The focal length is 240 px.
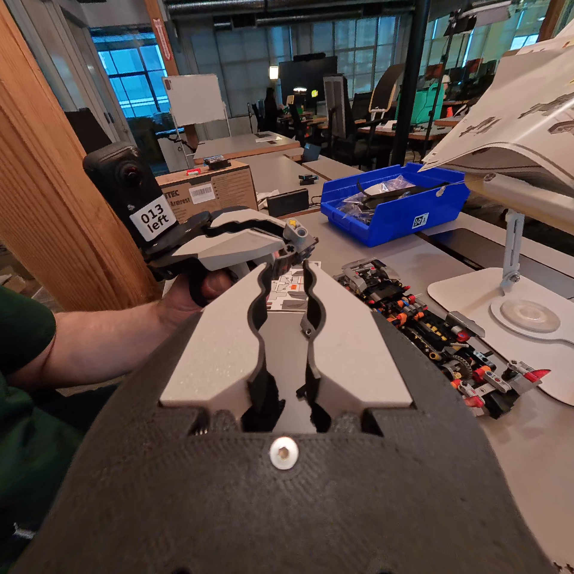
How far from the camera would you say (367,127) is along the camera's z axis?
2.651m

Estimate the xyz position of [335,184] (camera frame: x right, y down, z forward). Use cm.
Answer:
(12.8, -27.2, 63.8)

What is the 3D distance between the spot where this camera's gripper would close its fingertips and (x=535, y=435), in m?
0.303

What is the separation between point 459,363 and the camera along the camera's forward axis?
0.280 meters

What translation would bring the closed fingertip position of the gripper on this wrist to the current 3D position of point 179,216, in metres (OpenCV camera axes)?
(-0.286, -0.172, 0.485)

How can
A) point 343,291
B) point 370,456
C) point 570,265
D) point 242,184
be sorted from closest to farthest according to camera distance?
point 370,456 < point 343,291 < point 570,265 < point 242,184

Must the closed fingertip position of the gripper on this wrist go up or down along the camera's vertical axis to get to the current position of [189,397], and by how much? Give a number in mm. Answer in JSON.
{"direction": "down", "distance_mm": 44}

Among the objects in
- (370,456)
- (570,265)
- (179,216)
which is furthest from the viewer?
(179,216)

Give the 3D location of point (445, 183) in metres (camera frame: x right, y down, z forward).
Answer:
(0.391, -0.256, 0.595)

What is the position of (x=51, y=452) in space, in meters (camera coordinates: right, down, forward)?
(-0.239, 0.168, 0.244)

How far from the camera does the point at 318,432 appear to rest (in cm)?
26.0

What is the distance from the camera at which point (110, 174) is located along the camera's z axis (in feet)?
0.631

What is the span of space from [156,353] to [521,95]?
0.509m

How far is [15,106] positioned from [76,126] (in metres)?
0.755

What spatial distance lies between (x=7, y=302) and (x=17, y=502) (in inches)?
7.51

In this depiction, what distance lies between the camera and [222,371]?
0.071 m

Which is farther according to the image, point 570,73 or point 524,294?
point 524,294

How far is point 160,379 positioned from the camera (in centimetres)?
6.8

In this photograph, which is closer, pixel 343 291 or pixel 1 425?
pixel 343 291

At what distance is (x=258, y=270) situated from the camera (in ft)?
0.393

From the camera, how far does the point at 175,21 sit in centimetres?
481.3

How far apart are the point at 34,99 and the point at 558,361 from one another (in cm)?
92.3

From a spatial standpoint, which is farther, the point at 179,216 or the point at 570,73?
the point at 179,216

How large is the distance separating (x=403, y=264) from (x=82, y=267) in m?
0.723

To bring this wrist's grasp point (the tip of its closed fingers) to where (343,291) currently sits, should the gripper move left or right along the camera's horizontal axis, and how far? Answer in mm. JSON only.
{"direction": "right", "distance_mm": 24}

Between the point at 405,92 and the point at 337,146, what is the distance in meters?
1.959

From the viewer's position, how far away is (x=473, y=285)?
406 mm
